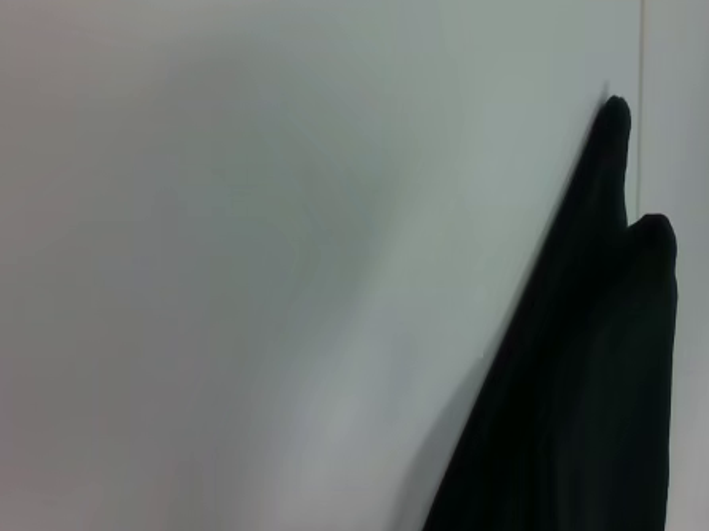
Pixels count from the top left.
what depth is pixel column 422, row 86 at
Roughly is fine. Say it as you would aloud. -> Nineteen centimetres.
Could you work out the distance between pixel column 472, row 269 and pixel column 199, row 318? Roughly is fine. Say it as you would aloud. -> Eleven centimetres.
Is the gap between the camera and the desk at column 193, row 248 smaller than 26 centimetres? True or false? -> True.
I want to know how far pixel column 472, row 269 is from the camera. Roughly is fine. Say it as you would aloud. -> Twenty-three centimetres.
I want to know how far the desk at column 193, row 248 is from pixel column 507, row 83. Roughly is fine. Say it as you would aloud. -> Thirteen centimetres.
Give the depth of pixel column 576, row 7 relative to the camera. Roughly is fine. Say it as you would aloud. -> Twenty-eight centimetres.
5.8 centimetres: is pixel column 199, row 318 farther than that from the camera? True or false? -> True.
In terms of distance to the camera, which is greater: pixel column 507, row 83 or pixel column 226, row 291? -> Pixel column 507, row 83.
